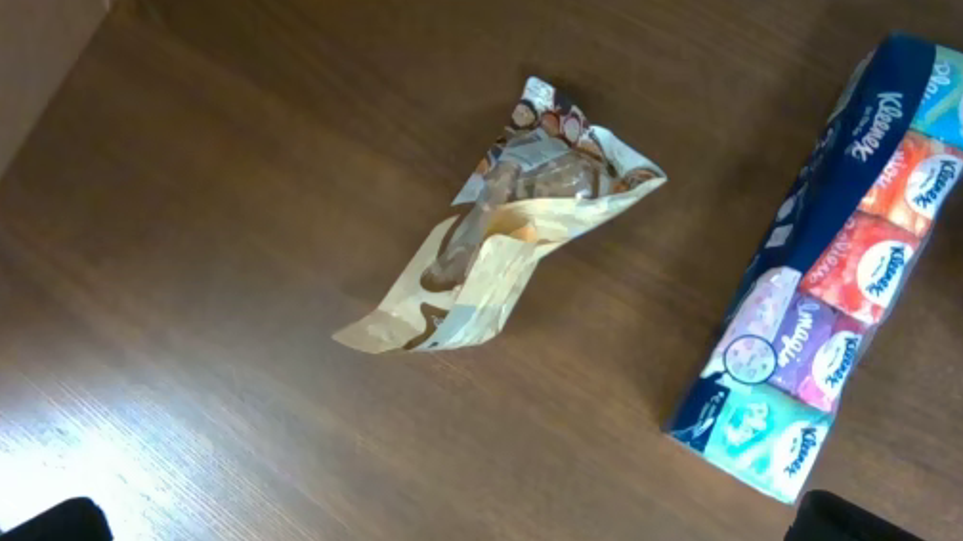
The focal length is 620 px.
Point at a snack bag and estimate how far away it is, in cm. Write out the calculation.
Pixel: (562, 176)
Endpoints: (431, 348), (600, 126)
Size in the image = sqrt((600 - 431)**2 + (348 - 126)**2) = 279 px
True size ~ 16.6 cm
Distance from the camera = focal length * true size / size in the image = 620 * 16.6 / 279 = 36.9 cm
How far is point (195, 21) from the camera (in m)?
0.482
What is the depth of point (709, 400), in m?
0.340
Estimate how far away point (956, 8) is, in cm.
40.0
